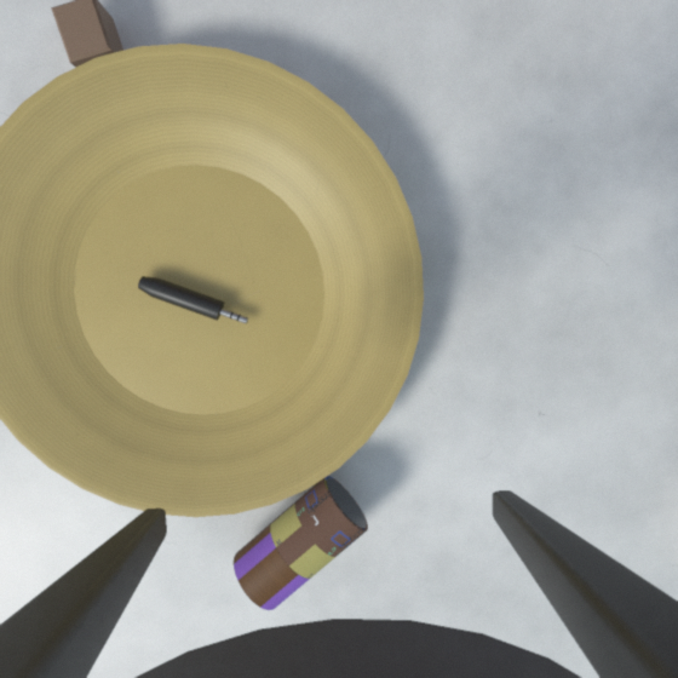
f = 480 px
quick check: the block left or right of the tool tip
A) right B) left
B
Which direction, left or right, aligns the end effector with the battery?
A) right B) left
B
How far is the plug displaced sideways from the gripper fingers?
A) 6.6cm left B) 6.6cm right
A
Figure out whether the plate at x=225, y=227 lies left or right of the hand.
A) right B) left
B
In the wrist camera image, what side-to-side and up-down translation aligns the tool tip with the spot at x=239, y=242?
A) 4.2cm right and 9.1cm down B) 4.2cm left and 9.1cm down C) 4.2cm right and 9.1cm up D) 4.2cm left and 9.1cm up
D
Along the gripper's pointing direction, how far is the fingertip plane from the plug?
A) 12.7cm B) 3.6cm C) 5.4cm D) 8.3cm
D
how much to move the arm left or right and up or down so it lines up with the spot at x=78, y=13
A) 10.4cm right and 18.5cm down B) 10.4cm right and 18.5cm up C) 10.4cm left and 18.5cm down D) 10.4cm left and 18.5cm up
D
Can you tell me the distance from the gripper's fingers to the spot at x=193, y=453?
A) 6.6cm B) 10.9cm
B
